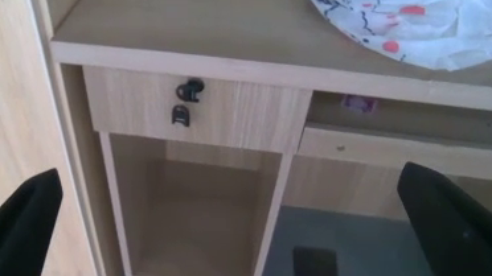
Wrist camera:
approx. length of the locked drawer = 283 millimetres.
